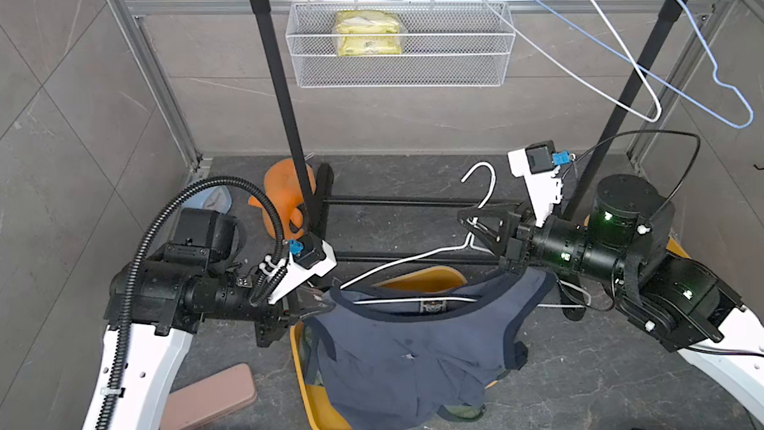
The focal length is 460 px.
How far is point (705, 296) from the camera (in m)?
0.448
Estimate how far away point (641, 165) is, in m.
1.282
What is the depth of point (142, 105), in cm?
104.7
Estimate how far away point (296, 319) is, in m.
0.553
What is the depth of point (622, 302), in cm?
47.4
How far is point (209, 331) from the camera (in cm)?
93.1
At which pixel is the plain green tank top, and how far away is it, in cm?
(464, 411), 76.5 cm
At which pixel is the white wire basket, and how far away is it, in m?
(356, 43), 0.879 m
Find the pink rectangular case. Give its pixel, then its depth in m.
(187, 406), 0.844 m
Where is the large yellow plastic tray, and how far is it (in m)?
(328, 422), 0.815 m
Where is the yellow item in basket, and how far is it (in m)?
(360, 33), 0.887 m
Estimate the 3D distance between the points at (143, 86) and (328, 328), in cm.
75.8
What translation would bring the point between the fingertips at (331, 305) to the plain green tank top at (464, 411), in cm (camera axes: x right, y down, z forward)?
20.3, 20.4, 12.4
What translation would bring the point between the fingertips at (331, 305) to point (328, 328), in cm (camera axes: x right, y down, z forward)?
-0.7, 3.8, 2.2
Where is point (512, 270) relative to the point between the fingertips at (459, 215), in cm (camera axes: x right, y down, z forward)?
5.0, 6.0, -7.1
